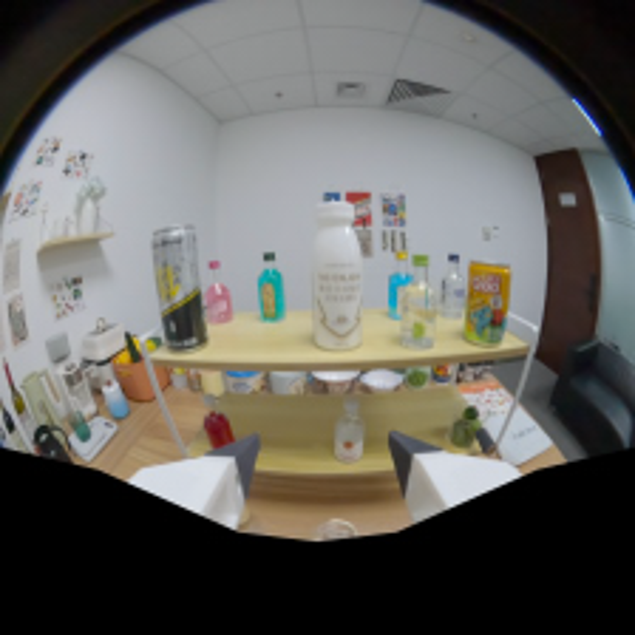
[request] Suppose someone mistakenly exchanged the positions of the red bottle at column 216, row 426 and the white bottle at column 338, row 265. Would the white bottle at column 338, row 265 end up on the left or right of the red bottle at column 216, row 426 from this camera's view?
[reply] Left
[request] Starting at the white bottle at column 338, row 265 in the picture, which horizontal direction leads toward the red bottle at column 216, row 426, right or left?
[reply] Left
